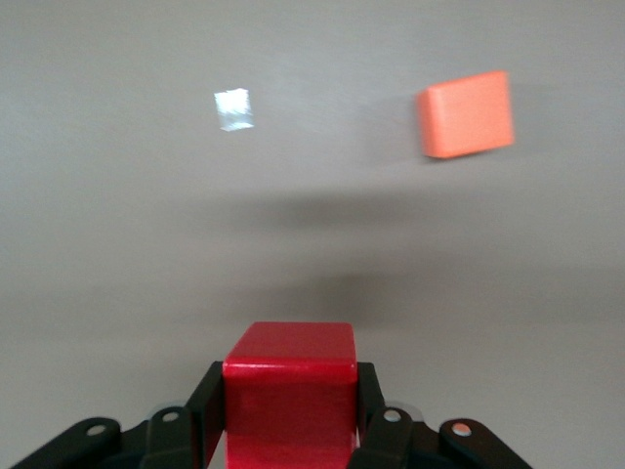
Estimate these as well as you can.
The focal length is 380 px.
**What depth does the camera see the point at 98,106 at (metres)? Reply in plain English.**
Roughly 0.31 m from the viewpoint.

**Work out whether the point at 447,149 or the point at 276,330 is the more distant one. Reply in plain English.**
The point at 447,149 is further away.

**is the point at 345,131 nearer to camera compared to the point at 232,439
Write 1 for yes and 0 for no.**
0

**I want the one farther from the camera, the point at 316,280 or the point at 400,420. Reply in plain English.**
The point at 316,280, it's more distant.

